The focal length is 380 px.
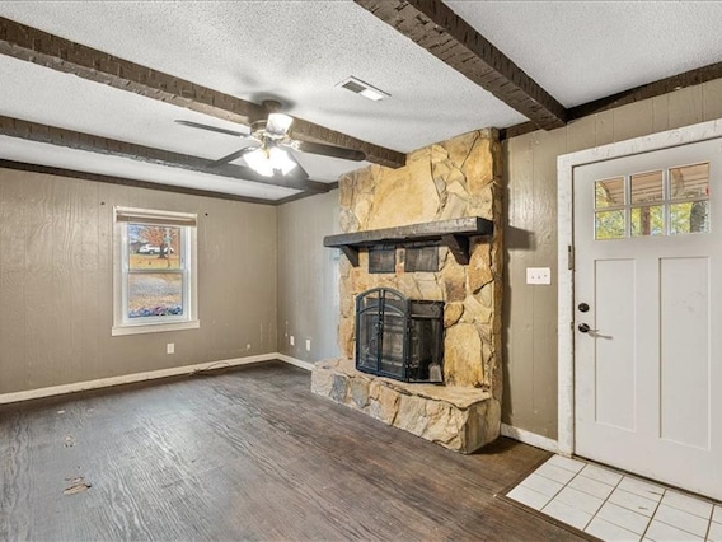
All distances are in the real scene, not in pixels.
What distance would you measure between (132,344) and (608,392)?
4838 mm

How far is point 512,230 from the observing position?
121 inches

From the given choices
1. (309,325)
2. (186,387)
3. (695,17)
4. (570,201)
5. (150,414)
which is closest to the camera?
(695,17)

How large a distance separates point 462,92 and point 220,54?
149cm

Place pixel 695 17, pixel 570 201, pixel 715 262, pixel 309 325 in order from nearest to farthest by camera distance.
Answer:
1. pixel 695 17
2. pixel 715 262
3. pixel 570 201
4. pixel 309 325

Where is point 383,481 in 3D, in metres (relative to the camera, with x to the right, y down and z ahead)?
(0.14, 1.31, 2.38)

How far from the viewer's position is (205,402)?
377 centimetres

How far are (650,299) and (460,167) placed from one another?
1648 mm

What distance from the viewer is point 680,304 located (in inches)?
91.4

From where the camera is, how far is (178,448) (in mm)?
2792

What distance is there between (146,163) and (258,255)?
2078mm

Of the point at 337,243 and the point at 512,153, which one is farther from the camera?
the point at 337,243

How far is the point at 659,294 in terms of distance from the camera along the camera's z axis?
7.85 ft

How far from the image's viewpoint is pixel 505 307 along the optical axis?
3.09 metres

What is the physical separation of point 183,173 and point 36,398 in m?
2.83

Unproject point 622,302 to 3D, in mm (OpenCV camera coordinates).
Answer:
(1714, 204, 2543)

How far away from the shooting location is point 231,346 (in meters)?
5.35

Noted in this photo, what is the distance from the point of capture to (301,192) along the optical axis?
5.24 m

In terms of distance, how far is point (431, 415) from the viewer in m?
2.92

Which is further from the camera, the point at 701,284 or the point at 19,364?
the point at 19,364

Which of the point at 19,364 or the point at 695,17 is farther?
the point at 19,364

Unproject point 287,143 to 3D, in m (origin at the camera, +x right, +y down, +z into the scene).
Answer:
(-0.51, -0.89, 2.63)

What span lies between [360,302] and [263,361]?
2.32 m
